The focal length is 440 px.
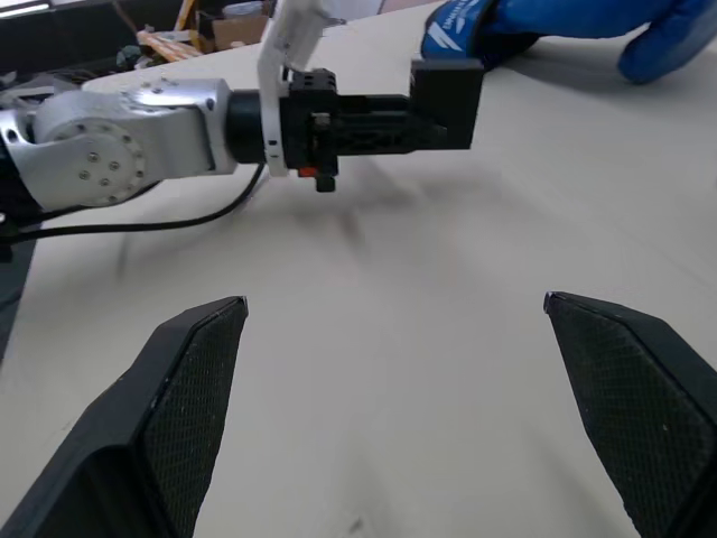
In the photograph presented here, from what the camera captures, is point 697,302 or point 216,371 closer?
point 216,371

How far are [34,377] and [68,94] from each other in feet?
0.561

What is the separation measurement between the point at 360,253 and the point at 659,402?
243 millimetres

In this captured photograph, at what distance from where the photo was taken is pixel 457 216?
0.323 m

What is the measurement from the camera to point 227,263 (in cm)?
30.8

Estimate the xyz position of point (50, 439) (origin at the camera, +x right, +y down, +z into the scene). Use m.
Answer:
(-0.155, 0.088, 0.224)

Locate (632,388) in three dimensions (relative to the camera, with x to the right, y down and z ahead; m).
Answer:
(0.046, 0.020, 0.072)

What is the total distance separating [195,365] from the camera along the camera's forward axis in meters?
0.073

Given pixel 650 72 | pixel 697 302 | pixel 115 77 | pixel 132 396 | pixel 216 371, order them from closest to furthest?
1. pixel 132 396
2. pixel 216 371
3. pixel 697 302
4. pixel 650 72
5. pixel 115 77

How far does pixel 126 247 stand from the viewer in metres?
0.330

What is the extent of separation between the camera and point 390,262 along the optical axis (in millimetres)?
295

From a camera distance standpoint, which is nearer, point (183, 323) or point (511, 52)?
point (183, 323)

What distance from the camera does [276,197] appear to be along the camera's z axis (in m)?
0.357

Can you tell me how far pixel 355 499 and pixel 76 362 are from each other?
0.187 meters

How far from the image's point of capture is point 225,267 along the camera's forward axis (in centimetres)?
30.6

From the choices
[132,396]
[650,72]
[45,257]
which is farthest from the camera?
[650,72]

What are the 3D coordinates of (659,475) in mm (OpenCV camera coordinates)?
(46, 31, 66)

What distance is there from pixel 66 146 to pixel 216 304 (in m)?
0.223

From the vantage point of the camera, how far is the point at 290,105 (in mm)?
270

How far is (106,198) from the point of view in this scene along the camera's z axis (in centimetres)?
28.1

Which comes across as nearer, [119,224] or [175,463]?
[175,463]

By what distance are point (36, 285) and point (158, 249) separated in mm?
87
